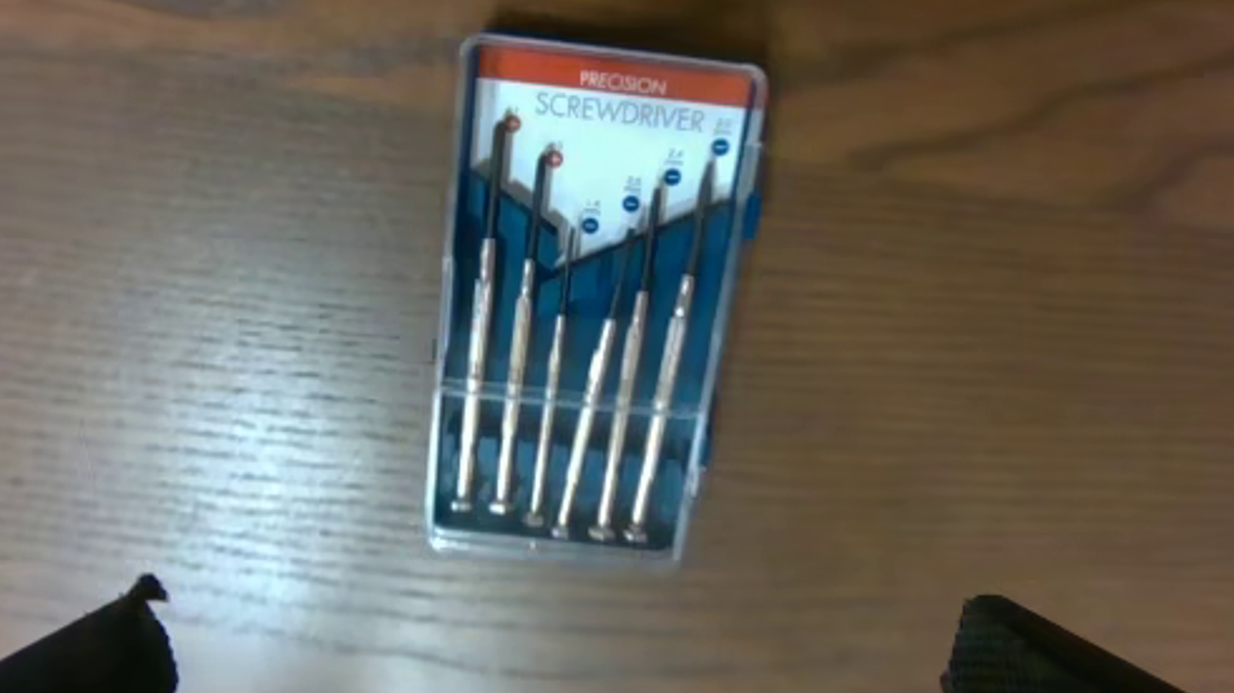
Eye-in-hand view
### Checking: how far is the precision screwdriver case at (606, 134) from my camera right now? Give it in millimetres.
198 millimetres.

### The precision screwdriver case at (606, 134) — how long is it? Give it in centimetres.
13.5 centimetres.

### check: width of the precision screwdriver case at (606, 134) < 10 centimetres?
Yes.

